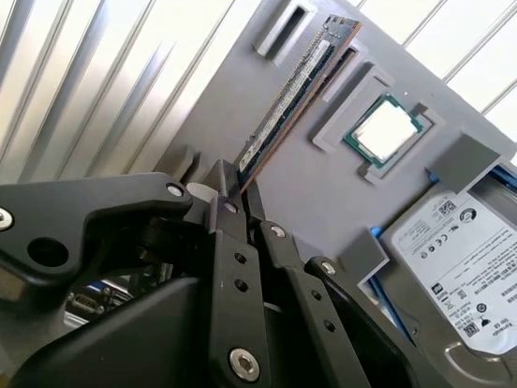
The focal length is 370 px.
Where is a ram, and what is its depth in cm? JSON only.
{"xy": [296, 98], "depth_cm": 13.1}
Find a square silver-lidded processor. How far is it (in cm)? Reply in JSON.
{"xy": [386, 129], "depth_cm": 23.4}
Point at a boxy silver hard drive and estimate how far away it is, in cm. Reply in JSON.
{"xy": [465, 271], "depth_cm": 21.3}
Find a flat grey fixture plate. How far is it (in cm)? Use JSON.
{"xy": [312, 201], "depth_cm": 27.3}
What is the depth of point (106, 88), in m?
0.23
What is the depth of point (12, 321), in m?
0.06
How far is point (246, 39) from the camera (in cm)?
21.9
